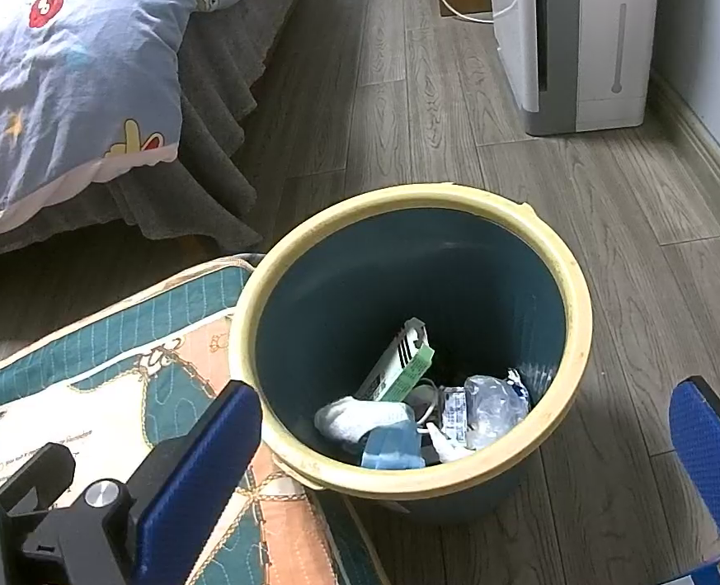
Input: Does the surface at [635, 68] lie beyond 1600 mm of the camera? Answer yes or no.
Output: No
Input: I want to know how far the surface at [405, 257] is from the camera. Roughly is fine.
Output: Approx. 460 mm
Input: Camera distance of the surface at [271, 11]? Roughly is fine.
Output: Approx. 1074 mm
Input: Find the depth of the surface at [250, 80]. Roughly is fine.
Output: Approx. 914 mm
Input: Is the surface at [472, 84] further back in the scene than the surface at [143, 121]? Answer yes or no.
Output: Yes
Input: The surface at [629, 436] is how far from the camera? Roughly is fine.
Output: Approx. 494 mm
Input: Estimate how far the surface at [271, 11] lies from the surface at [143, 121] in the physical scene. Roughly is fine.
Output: Approx. 738 mm
